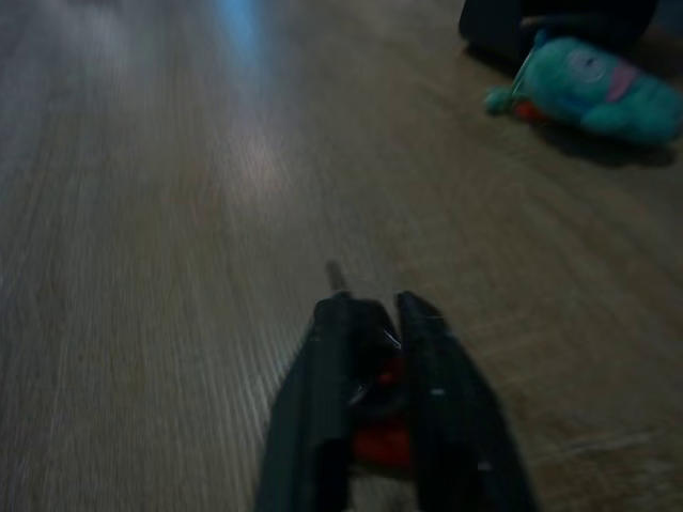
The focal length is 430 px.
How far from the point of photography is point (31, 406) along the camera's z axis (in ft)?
0.568

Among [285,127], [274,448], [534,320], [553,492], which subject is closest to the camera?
[274,448]

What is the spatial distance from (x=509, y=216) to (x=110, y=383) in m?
0.204

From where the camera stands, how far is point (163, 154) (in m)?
0.294

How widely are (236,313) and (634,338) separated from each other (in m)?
0.169

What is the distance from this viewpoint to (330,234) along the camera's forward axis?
228 millimetres

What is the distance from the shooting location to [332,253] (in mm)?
218

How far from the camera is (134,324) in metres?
0.198

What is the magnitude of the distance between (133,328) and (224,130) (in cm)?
16.7

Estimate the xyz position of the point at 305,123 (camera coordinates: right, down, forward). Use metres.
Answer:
(-0.026, -0.095, 0.309)

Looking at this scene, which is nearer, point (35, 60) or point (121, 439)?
point (121, 439)

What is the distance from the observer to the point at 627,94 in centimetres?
24.9

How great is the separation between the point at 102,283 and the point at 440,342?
19.3 centimetres

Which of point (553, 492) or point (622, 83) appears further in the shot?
point (622, 83)

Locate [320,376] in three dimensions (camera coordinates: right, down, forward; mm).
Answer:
(-4, 21, 74)

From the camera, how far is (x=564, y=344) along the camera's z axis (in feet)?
0.574

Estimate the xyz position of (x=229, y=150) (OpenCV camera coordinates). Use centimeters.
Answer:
(-7.5, -7.1, 29.2)

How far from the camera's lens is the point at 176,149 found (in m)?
0.297

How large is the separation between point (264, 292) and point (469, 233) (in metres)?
0.107

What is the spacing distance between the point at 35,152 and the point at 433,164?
0.280 metres

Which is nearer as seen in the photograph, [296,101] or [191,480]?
[191,480]

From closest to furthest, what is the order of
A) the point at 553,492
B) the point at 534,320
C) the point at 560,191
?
the point at 553,492 → the point at 534,320 → the point at 560,191

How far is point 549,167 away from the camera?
0.830ft
